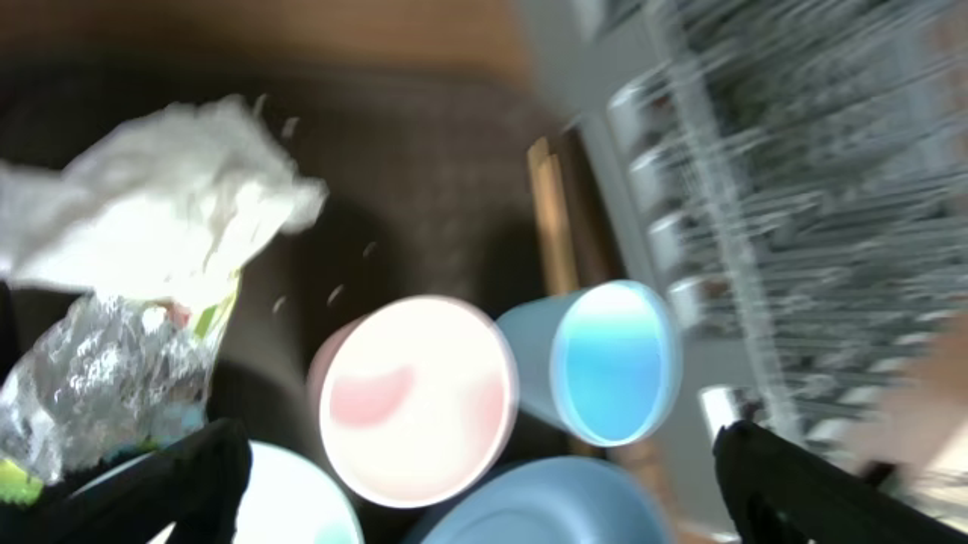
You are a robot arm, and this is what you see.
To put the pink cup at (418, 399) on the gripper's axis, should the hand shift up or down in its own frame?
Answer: Shift down.
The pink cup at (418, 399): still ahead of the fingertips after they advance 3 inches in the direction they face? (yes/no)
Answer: yes
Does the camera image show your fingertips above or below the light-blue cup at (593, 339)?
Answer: In the camera image, the fingertips are below the light-blue cup at (593, 339).
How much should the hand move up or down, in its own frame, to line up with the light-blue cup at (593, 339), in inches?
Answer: Go 3.2 inches down.
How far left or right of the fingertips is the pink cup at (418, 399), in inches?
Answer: 1.2 inches to the left or so.
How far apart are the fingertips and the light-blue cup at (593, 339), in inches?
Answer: Estimated at 7.4 inches.
